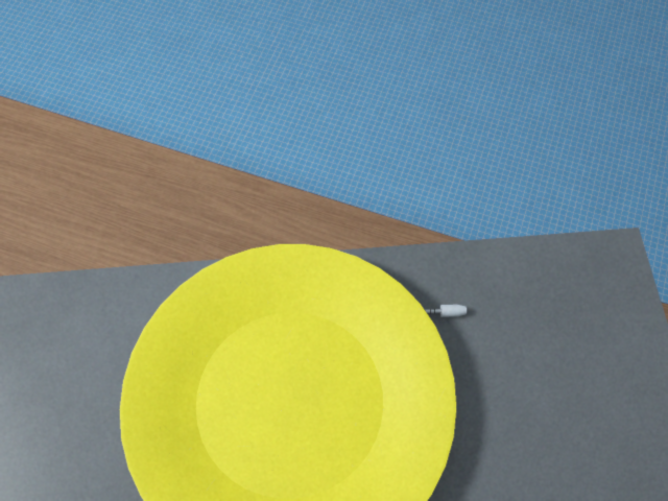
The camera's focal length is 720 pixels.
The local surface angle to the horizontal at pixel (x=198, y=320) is 22°.
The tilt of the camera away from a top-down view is 26°.
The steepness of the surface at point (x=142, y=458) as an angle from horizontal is 22°.
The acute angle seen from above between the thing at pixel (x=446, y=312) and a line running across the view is 2°.
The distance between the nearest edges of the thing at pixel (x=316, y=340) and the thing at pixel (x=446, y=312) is 1.7 centimeters.
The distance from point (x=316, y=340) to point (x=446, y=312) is 11.0 centimeters.
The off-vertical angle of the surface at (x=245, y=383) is 90°.
